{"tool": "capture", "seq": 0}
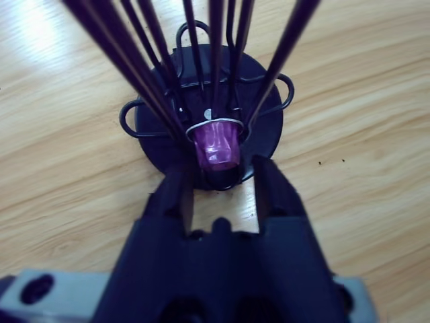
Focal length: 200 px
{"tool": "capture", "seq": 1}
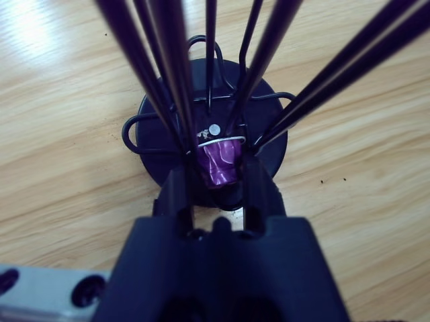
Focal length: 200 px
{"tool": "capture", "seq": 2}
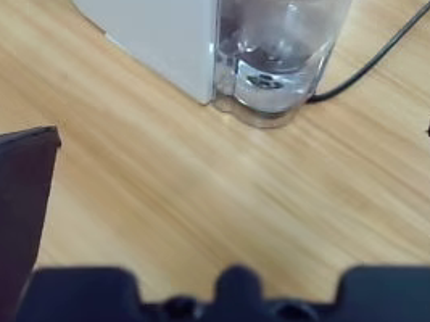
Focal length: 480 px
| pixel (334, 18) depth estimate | 12.7 in |
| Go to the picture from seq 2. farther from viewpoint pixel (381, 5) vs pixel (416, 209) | Pixel (381, 5) |
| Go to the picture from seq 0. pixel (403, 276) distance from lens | 6.0 in |
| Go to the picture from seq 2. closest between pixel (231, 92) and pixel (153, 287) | Pixel (153, 287) |
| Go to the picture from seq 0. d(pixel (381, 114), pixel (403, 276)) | 5.2 in |
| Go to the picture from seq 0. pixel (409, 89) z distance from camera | 6.4 in |
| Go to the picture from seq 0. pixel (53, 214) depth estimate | 5.9 in |
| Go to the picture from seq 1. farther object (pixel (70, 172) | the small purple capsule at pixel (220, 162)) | Pixel (70, 172) |
